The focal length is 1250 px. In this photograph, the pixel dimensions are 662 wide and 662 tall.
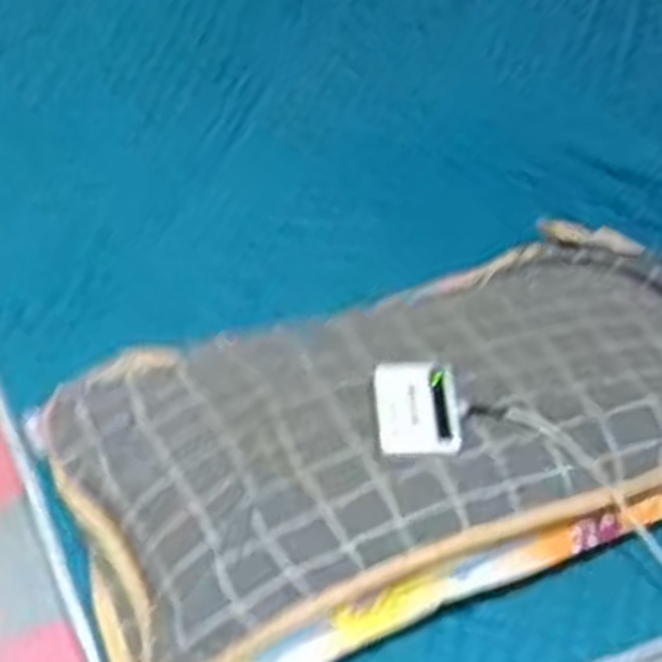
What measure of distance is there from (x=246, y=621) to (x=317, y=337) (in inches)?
11.13

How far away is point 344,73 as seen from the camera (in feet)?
5.191

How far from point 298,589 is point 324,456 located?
4.63 inches

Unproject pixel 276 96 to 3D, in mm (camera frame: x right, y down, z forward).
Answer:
(-66, -278, 1563)

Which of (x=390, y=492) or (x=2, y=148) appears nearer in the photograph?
(x=390, y=492)

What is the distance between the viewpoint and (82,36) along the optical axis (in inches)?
69.73

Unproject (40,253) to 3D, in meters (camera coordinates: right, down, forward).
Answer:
(-0.351, -0.091, 1.528)

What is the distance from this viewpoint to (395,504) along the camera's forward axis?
0.960 meters

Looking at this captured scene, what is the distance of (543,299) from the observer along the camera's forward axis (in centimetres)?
121.0

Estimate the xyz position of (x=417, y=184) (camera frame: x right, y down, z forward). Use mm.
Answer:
(102, -171, 1524)

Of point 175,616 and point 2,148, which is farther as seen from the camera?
point 2,148

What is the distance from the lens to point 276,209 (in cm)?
153.6

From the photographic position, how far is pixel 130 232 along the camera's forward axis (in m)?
1.508

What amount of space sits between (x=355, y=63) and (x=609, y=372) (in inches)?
26.03

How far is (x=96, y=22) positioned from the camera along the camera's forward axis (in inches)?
70.58

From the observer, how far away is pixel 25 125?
5.500 ft

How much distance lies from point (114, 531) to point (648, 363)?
47.8 centimetres

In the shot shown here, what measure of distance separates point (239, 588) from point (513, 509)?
22.7 centimetres

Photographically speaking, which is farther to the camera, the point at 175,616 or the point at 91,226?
the point at 91,226

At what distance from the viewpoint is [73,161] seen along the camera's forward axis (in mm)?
1618

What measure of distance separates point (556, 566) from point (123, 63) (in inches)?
39.77
